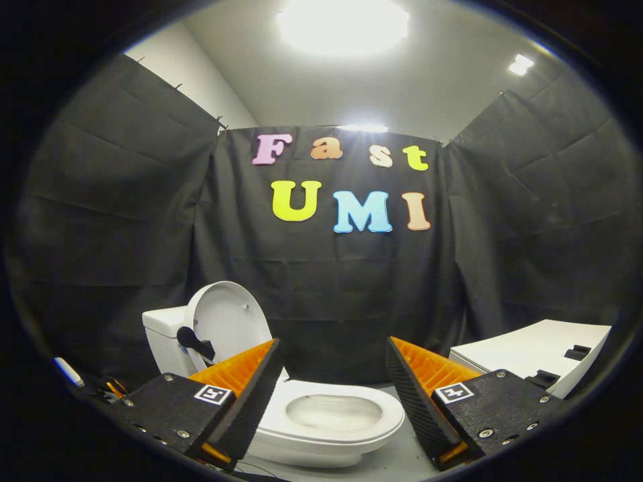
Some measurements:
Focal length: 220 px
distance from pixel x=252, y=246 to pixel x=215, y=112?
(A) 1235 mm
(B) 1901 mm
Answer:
A
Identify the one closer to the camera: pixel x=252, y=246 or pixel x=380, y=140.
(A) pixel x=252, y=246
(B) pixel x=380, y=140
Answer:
A
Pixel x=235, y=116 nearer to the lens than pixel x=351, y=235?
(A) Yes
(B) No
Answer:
B
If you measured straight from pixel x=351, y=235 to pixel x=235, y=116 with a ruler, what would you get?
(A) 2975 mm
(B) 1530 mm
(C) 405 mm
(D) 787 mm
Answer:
B
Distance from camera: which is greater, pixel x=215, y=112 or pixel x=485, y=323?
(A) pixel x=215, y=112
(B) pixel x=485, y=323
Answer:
A
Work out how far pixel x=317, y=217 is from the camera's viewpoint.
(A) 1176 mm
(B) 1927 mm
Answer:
A
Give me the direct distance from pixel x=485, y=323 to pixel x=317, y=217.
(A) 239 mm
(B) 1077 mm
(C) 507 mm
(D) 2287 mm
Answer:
B
